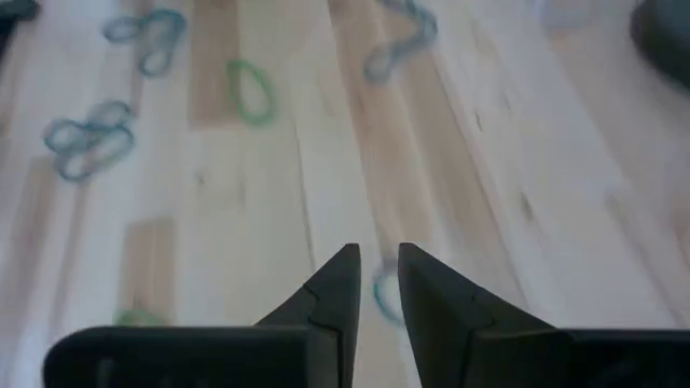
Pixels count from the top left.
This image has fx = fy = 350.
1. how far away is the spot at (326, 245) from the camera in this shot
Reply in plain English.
9.2 inches or so.
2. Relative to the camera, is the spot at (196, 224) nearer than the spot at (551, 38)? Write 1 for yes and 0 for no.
1
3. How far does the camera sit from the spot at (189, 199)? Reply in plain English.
That's 10.1 inches.
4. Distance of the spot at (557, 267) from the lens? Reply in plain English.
The depth is 8.5 inches.
